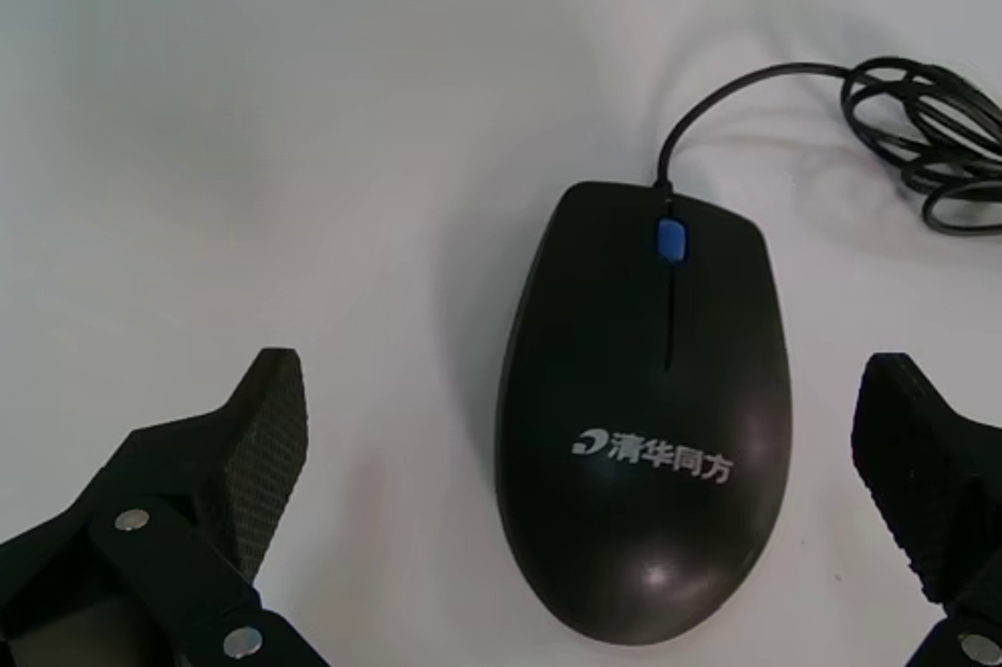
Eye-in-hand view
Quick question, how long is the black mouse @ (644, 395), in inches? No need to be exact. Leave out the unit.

4

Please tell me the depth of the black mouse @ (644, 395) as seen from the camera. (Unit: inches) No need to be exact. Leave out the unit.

8

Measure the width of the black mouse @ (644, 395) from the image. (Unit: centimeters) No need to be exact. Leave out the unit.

7

